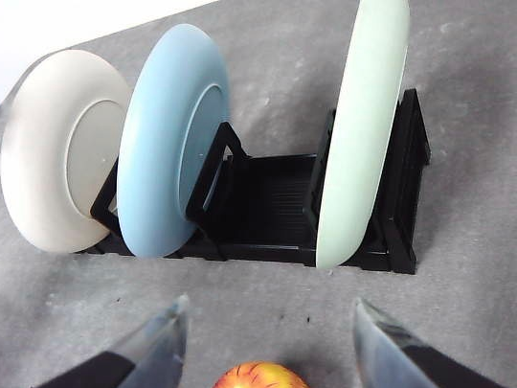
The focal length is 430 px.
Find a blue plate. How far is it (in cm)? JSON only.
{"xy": [178, 107], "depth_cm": 29.6}
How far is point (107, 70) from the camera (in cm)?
41.6
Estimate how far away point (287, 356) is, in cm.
34.1
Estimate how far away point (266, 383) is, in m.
0.27
